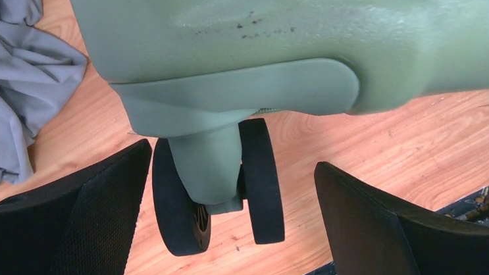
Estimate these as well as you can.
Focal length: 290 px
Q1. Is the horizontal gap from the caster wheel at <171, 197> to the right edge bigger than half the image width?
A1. Yes

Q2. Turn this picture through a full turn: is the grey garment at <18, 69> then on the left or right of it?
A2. Left

